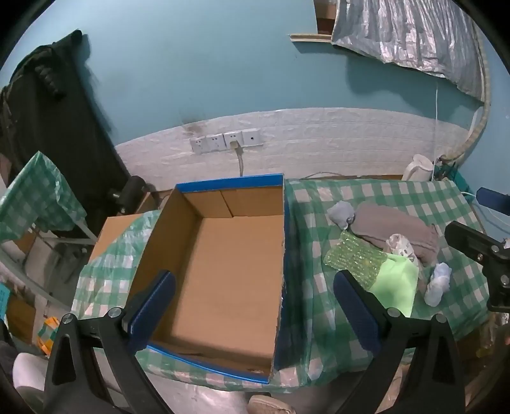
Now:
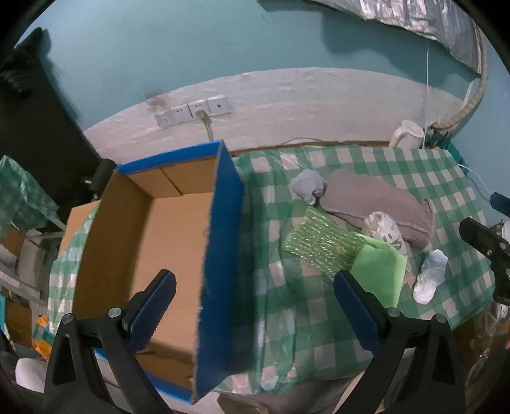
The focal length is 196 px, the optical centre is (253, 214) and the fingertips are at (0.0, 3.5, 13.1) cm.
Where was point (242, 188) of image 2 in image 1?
[289, 214]
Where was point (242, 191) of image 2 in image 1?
[289, 217]
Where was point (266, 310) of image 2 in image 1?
[313, 311]
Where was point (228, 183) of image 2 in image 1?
[286, 208]
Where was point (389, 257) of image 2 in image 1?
[405, 268]
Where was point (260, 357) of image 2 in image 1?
[308, 351]
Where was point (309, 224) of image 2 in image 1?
[343, 244]
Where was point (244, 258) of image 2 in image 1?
[292, 270]
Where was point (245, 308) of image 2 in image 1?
[294, 310]
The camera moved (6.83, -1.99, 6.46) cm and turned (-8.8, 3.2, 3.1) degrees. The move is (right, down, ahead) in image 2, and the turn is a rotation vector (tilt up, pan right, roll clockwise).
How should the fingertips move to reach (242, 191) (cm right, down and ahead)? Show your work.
Match in image 1: (289, 217)
Lens distortion: small
Without the rotation = (289, 217) rotated by (8.8, -3.2, -3.1) degrees = (277, 185)
Disparity in x = 277 − 242 = 35 px
Pixels from centre = 277 − 253 = 24 px
Depth = (focal length × move right − pixels from centre × move ahead) / disparity = (196 × 6.83 − 24 × 6.46) / 35 = (1338.68 − 155.04) / 35 = 1183.64 / 35 = 33.8 cm
Right of the camera = (x − centre x) × depth / focal length = (242 − 253) × 33.8 / 196 = -1.9 cm
Down from the camera = (y − centre y) × depth / focal length = (191 − 214) × 33.8 / 196 = -4.0 cm
From the fingertips = (right, down, depth) − fingertips = (-1.9, -4.0, 33.8) − (0.0, 3.5, 13.1) = (-1.9, -7.5, 20.7) cm
Would the fingertips close on that exact spot? no
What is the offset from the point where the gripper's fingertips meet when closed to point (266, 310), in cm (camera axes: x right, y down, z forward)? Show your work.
Match in image 1: (313, 311)
Lens distortion: too large to triangulate
Depth ≈ 23.3 cm
Right of the camera ≈ 1.6 cm
Down from the camera ≈ 12.4 cm
From the fingertips = (right, down, depth) − fingertips = (1.6, 12.4, 23.3) − (0.0, 3.5, 13.1) = (1.6, 8.9, 10.2) cm
Would the fingertips close on that exact spot? no
